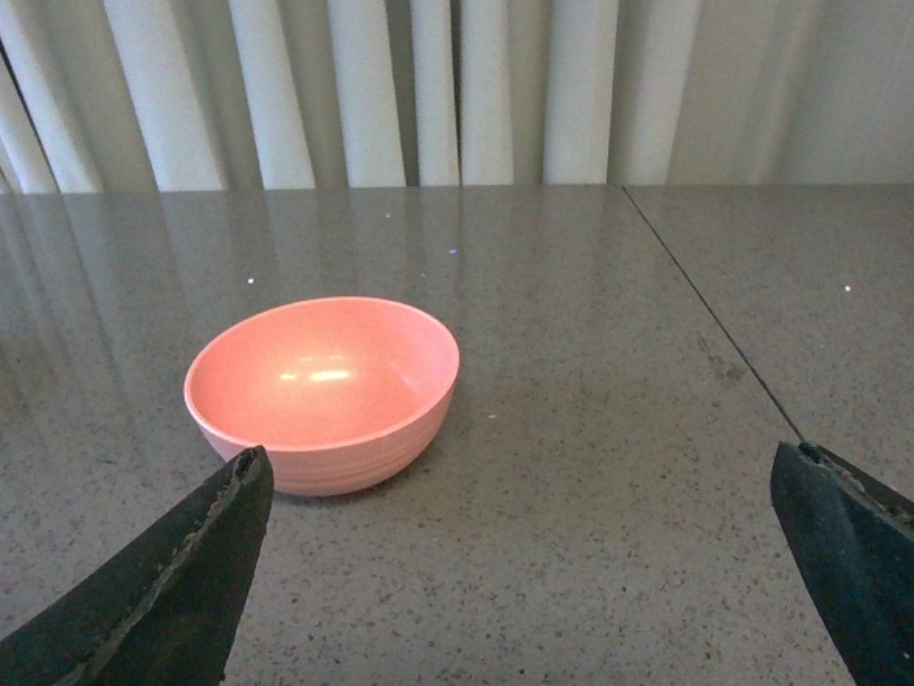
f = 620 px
Q1. Say whether the bowl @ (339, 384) is less than 600 millimeters from the pincer tips.
A1. Yes.

